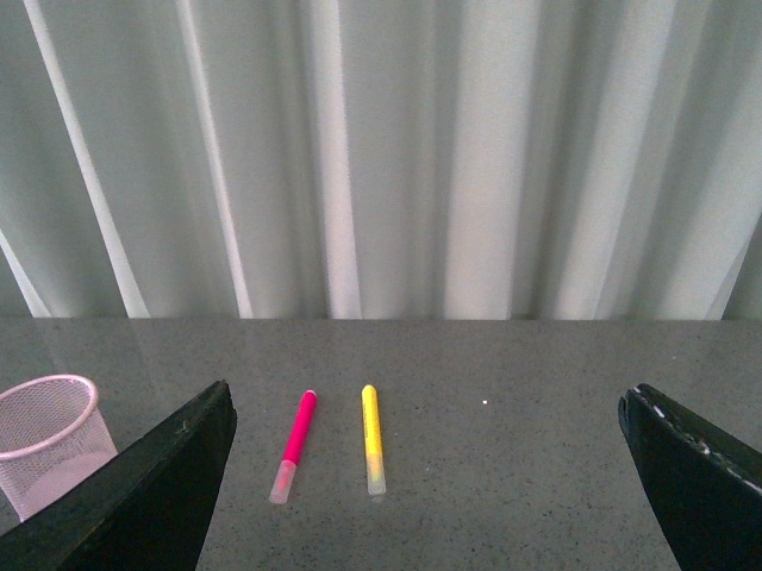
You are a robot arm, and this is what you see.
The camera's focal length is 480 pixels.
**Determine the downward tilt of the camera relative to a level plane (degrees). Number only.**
28

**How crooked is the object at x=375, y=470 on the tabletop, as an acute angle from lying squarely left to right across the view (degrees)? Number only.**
86

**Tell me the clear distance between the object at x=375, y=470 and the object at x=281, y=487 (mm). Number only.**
51

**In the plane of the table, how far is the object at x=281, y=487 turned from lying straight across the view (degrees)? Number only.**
84

